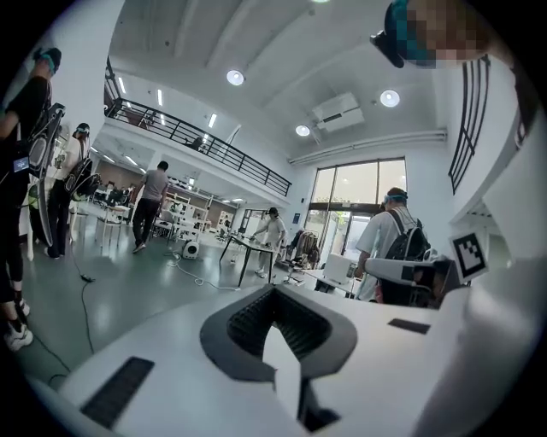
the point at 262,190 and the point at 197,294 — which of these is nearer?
the point at 197,294

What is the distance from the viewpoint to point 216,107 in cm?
414.6

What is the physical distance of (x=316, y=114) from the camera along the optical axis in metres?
3.68

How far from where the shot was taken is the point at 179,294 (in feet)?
4.39

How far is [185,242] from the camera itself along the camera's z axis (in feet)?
8.26

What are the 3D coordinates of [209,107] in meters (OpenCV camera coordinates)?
(-2.572, -4.653, 3.985)

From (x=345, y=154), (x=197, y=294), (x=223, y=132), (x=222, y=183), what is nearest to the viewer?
(x=197, y=294)

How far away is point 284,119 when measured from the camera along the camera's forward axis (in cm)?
508.1

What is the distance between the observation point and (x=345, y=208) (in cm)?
433.3

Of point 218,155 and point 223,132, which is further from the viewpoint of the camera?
point 223,132

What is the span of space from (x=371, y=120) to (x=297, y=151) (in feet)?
12.78

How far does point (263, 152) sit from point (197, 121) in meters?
4.35

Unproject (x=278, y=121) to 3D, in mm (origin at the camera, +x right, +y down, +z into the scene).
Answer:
(273, -4719, 5302)

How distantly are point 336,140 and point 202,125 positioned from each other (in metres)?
7.09

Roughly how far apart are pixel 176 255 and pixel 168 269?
2.630 feet

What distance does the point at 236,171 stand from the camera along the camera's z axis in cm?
464.6

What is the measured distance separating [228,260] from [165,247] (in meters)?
1.76

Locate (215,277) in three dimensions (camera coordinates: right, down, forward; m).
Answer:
(-1.076, 1.104, 2.222)

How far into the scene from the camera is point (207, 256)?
11.035 feet

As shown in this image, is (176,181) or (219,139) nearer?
(176,181)

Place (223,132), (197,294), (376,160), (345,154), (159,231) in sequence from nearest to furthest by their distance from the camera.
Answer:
1. (197,294)
2. (159,231)
3. (376,160)
4. (345,154)
5. (223,132)

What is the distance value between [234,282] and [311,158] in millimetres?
5703

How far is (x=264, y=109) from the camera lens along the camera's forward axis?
4837mm
